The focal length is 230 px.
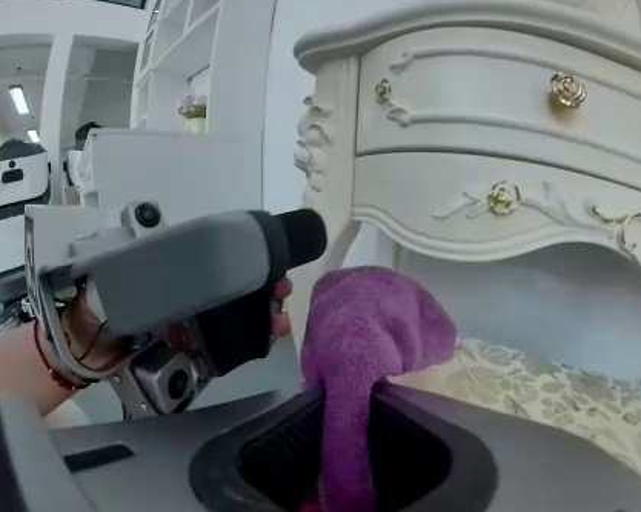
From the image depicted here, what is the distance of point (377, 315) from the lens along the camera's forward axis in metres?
0.11

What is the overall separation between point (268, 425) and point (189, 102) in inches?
41.26

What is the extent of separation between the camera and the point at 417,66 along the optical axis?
169 mm

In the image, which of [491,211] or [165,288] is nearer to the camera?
[165,288]

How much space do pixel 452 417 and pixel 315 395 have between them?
54 mm

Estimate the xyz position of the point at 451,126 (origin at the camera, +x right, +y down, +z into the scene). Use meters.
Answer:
(0.109, -0.113, 0.167)

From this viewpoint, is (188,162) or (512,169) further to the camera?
(188,162)

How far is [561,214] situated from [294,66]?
946 mm

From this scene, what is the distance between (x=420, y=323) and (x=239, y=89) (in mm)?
975

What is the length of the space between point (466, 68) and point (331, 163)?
0.567ft

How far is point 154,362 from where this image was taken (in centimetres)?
11.0

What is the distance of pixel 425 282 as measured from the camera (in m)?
0.64

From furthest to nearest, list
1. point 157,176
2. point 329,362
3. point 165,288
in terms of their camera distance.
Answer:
point 157,176 > point 329,362 > point 165,288

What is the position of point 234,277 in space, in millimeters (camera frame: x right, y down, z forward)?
(-24, 6, 64)

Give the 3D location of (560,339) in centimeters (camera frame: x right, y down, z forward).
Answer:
(67.2, 23.2, 43.1)

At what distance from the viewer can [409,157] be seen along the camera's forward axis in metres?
0.20

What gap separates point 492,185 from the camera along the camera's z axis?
16.0cm

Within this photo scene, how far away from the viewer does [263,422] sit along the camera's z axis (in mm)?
65

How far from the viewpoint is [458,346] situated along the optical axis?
195 mm

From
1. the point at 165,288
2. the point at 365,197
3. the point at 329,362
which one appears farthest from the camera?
the point at 365,197

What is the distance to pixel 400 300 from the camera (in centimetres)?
11.4

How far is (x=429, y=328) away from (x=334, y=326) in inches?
2.10

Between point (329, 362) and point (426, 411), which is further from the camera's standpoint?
point (329, 362)
